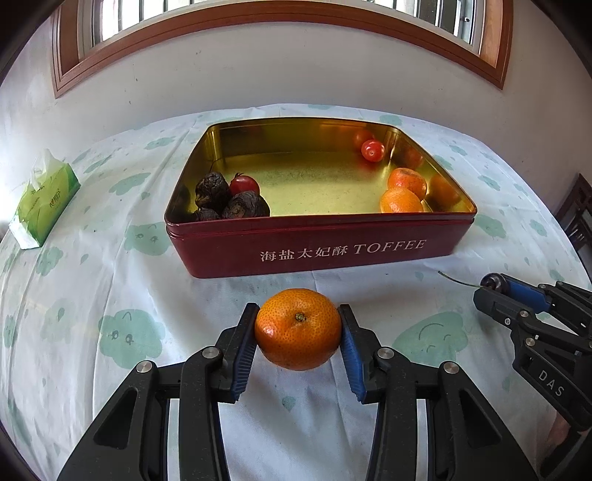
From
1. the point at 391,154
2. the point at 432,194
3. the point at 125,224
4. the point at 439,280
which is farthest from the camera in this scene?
the point at 391,154

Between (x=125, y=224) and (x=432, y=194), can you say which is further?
(x=432, y=194)

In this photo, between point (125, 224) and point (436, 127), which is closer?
point (125, 224)

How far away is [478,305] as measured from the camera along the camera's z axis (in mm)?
128

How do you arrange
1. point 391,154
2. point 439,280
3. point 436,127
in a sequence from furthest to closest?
point 436,127 → point 391,154 → point 439,280

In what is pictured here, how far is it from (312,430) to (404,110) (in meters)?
0.75

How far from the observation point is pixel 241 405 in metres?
0.10

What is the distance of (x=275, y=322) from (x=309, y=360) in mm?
23

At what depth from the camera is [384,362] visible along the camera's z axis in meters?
0.07

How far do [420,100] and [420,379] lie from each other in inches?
29.20

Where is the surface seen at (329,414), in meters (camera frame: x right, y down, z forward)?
(0.018, 0.090, 0.100)

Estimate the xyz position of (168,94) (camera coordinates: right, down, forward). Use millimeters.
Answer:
(-352, -424, 437)

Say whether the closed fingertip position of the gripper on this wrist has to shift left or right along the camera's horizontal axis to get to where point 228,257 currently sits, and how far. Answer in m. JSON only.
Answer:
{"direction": "left", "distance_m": 0.043}

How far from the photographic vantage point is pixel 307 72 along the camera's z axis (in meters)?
0.45

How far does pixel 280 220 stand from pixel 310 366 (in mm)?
76

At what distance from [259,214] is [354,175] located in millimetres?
138

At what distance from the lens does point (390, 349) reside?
0.08 meters

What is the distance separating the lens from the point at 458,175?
28.3 centimetres

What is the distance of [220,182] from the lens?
0.17 metres

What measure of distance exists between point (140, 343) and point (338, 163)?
0.27m

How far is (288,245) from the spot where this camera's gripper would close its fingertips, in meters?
0.04

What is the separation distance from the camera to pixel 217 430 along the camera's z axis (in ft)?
0.15

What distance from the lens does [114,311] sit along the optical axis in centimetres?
12.8

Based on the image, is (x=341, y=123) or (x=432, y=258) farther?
(x=341, y=123)

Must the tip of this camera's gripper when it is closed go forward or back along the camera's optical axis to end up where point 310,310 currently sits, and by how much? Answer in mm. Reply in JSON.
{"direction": "back", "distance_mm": 32}

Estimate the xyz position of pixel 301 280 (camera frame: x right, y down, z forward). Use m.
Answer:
(0.003, 0.021, 0.156)

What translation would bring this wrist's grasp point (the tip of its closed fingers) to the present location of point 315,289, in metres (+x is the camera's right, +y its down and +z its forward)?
(0.013, -0.009, 0.022)
